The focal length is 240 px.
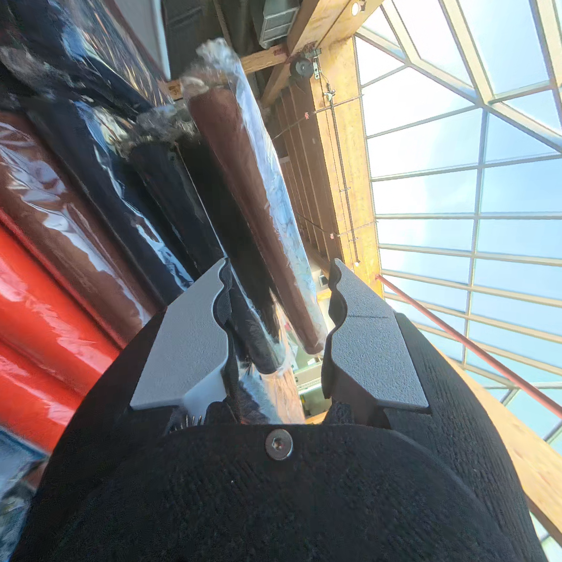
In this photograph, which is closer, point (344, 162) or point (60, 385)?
point (60, 385)

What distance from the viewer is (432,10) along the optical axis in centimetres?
316.3

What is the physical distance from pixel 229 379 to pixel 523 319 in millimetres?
6546

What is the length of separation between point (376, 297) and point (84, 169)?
21.1 cm

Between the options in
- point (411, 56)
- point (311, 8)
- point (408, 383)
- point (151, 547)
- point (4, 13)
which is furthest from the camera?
point (411, 56)

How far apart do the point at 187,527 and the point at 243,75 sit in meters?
0.20

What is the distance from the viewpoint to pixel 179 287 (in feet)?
0.69

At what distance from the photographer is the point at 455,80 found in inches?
138.53

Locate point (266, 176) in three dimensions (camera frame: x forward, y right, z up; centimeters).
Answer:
(17.4, -1.1, 7.7)

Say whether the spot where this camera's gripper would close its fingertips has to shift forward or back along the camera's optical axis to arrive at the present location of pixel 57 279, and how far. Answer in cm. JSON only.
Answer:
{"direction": "forward", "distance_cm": 2.0}

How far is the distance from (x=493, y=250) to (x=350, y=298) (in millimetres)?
5766

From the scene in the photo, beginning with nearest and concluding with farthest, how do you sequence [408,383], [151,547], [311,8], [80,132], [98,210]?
[151,547] < [408,383] < [80,132] < [98,210] < [311,8]

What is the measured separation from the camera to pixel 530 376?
494.8cm

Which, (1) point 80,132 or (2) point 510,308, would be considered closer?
(1) point 80,132

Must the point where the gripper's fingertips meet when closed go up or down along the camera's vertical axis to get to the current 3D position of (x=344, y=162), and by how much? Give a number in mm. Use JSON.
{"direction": "up", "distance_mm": 2448}

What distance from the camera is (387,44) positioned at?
151.04 inches

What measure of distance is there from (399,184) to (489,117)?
1618 millimetres

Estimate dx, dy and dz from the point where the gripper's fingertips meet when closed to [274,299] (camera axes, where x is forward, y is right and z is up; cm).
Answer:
(11.6, -0.7, -3.4)

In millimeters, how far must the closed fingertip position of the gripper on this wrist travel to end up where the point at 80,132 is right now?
161

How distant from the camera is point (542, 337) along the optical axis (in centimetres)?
435.4

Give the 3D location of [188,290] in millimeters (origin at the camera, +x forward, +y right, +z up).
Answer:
(105, -41, -4)

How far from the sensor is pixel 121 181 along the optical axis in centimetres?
17.7

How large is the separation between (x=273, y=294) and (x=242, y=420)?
17.5cm

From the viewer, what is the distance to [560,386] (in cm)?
456.5

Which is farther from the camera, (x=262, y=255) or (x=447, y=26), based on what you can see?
(x=447, y=26)

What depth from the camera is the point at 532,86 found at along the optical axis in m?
2.91

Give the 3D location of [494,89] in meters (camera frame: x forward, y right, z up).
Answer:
(3.275, 2.970, 2.661)
